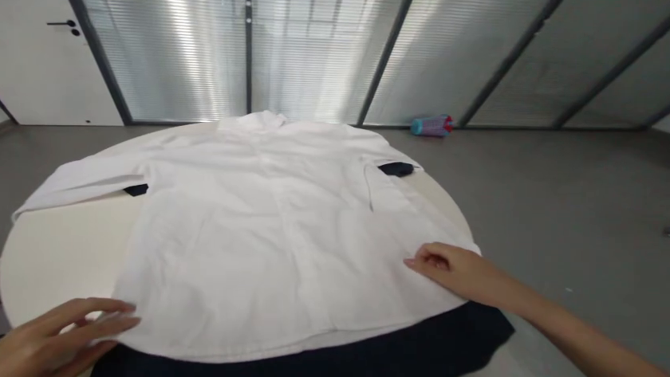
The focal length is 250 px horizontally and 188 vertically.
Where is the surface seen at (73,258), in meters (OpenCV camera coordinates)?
(-0.357, 0.132, 0.289)

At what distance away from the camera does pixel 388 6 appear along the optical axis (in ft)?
5.759

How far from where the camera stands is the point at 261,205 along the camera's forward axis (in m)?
0.429

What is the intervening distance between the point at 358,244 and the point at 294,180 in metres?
0.189

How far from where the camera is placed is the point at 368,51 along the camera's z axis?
2.015 meters

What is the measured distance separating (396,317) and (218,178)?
1.208 feet

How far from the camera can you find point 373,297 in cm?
33.9

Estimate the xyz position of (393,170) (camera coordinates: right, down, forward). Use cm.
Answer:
(12.5, -5.8, 61.7)

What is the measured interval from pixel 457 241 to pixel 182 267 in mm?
417

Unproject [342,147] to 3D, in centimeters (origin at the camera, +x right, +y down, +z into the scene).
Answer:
(1.5, -13.3, 63.2)

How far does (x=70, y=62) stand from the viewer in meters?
1.307

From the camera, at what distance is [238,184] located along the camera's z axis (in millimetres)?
448

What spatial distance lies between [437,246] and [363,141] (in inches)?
15.27

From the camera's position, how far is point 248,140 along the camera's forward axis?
0.579 metres

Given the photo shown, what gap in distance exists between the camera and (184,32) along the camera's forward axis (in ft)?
8.315

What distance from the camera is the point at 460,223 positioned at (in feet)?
1.722

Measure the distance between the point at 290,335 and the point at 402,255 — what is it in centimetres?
20.1
